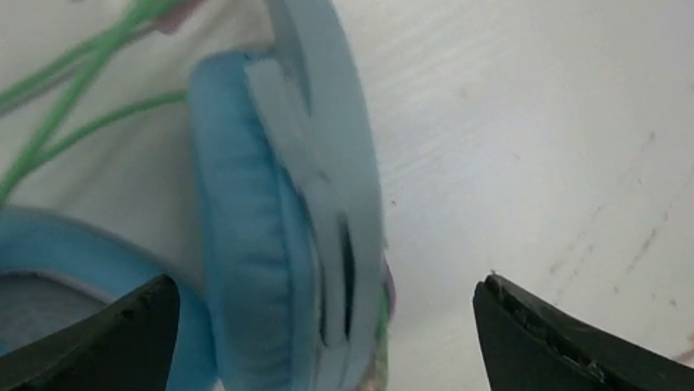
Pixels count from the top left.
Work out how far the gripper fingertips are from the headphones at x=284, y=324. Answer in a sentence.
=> Right now, the headphones at x=284, y=324 is 1.9 cm from the gripper tips.
